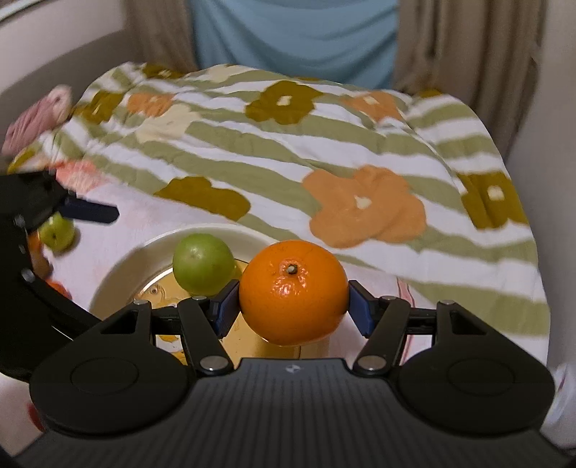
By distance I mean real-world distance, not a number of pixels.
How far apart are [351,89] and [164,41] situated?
44.72 inches

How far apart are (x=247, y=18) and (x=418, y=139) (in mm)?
1154

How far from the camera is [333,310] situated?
119 mm

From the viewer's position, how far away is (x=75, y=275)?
0.237m

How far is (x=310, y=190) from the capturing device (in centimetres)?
58.6

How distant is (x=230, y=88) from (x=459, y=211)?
939 mm

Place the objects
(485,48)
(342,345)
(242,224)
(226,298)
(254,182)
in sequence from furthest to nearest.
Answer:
(485,48) > (254,182) > (242,224) > (342,345) > (226,298)

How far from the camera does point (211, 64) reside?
1408mm

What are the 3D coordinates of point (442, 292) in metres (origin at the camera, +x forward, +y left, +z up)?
(0.407, -0.266, -0.125)

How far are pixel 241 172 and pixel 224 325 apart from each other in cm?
56.8

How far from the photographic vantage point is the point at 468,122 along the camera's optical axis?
701 mm

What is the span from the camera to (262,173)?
626mm

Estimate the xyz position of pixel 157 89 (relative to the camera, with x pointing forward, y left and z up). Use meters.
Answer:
(1.040, 0.631, 0.619)

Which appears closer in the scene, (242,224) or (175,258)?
(175,258)

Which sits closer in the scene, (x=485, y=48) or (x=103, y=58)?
(x=485, y=48)

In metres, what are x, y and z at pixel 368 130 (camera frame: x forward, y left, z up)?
(0.687, -0.212, 0.248)

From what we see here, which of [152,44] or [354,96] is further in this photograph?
[152,44]

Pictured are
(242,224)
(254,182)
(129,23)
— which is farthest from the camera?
(129,23)

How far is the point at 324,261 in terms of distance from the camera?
5.08 inches

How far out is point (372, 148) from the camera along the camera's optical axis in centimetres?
65.9

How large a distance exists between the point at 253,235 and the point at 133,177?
2.096 feet

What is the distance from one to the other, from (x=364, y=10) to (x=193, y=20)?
987mm

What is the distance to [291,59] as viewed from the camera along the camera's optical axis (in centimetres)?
124.5
